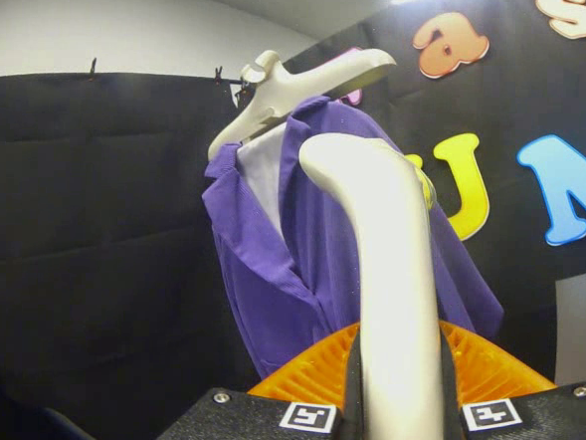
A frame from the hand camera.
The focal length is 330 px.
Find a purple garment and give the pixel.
(270, 259)
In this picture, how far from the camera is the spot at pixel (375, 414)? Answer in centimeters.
Maybe 9.0 cm.
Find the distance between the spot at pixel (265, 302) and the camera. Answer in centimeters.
It's 45.5 cm away.
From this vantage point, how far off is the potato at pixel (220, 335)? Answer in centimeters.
I don't see a potato.
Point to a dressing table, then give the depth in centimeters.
I don't see any dressing table in this image.
